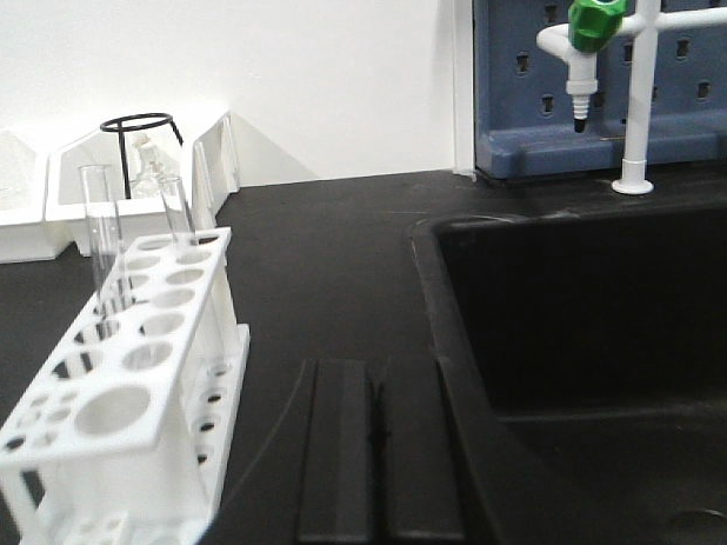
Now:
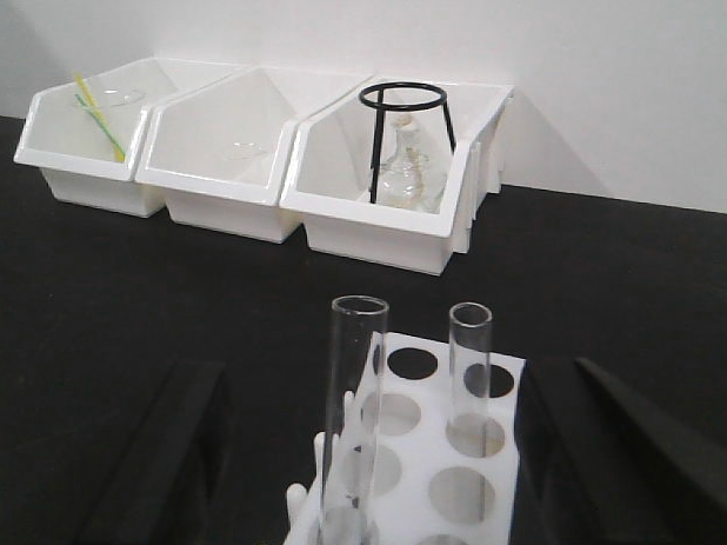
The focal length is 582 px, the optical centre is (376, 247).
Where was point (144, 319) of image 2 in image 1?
out of view
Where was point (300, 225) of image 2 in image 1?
[72, 242]
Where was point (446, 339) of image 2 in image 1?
hidden
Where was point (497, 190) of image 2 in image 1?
[235, 189]
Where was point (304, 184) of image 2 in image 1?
[64, 198]
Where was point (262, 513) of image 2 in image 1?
hidden
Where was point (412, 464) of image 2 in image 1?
[157, 276]
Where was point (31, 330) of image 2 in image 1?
out of view
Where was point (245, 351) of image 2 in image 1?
[37, 322]
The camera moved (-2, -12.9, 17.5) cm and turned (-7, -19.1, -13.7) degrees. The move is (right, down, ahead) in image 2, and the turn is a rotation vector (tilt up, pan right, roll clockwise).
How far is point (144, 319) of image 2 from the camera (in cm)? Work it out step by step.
Same point in image 1: out of view, so can't triangulate
Depth ≈ 46.0 cm
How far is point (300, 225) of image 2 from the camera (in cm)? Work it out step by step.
Same point in image 1: (72, 242)
Lens distortion: small
Corrected for the turn = (72, 242) rotated by (7, 19.1, 13.7) degrees = (302, 131)
Parallax in y = 131 − 225 = -94 px
Pixels from centre = 131 − 247 = -116 px
Depth = (focal length × move down − pixels from centre × move ahead) / parallax = (582 × (-12.9) − (-116) × 17.5) / (-94) = (-7507.8 − (-2030)) / (-94) = -5477.8 / (-94) = 58.3 cm
